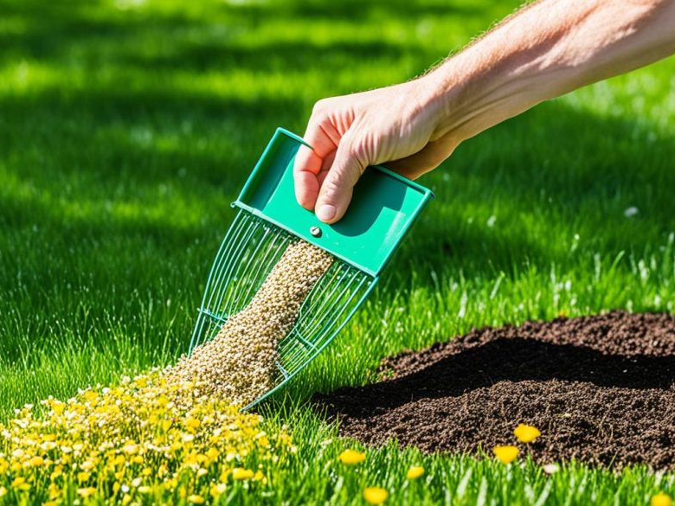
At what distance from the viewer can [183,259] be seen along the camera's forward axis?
416 cm

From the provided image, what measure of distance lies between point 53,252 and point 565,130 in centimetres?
287

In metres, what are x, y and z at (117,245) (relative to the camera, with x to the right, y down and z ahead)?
(-0.85, -0.03, 4.25)

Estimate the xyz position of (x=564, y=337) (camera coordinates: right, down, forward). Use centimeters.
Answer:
(73, 27, 358)

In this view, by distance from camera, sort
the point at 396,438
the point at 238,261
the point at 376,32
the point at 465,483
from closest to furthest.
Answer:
the point at 465,483
the point at 396,438
the point at 238,261
the point at 376,32

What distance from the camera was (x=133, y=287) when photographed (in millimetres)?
3926

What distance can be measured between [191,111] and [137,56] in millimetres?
1240

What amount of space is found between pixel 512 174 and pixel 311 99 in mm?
1515

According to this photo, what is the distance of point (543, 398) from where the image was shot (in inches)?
118

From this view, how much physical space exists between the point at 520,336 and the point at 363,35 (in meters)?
4.60

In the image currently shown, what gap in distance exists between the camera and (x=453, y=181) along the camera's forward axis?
5.07 m

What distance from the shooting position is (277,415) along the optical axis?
114 inches

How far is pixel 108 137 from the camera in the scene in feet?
18.4

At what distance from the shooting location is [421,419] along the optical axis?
2952 millimetres

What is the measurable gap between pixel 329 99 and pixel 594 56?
73 cm

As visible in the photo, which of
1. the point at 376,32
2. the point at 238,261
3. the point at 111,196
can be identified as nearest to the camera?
the point at 238,261

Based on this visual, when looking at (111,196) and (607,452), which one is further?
(111,196)

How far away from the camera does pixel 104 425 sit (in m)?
2.70

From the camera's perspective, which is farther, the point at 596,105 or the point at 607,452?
the point at 596,105

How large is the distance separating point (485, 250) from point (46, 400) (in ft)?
6.44

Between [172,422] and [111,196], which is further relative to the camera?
[111,196]

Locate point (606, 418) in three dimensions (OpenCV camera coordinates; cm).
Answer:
(70, 43, 290)

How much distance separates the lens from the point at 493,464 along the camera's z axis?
2.59 m
